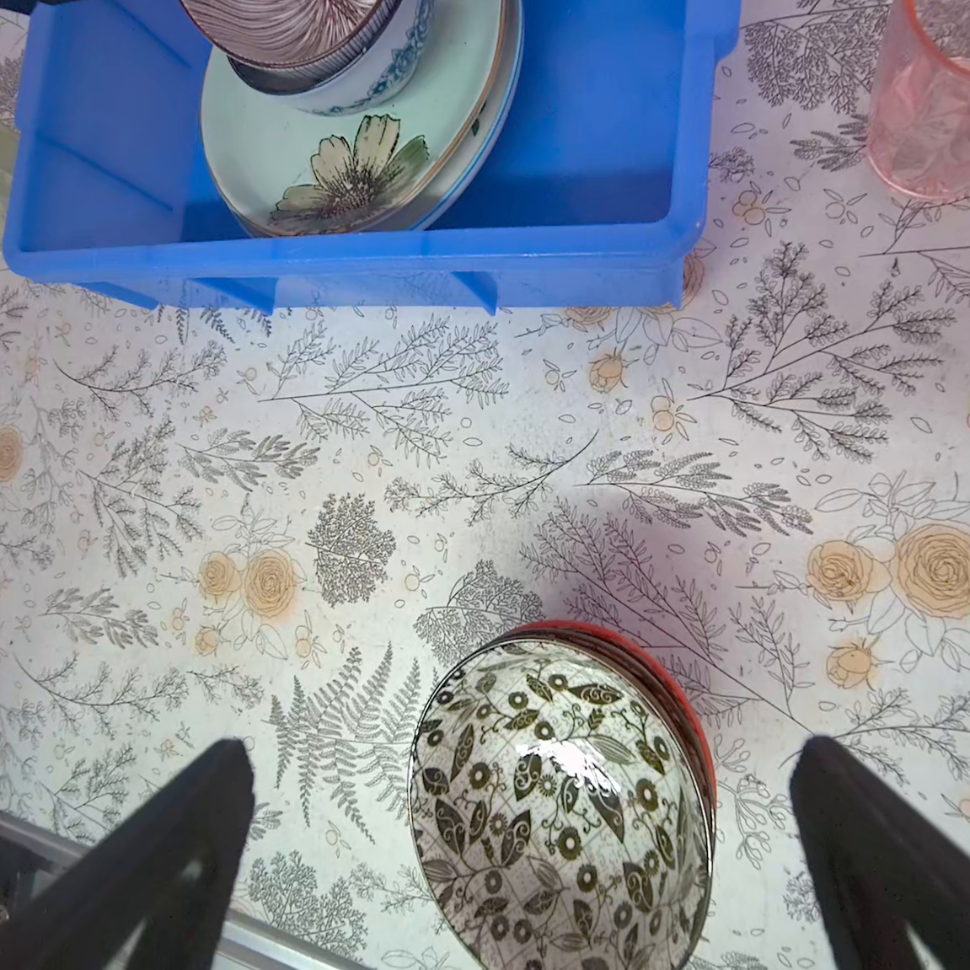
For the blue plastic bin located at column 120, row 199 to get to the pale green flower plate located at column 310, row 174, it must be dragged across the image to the right.
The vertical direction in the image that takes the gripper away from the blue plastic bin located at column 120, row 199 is down.
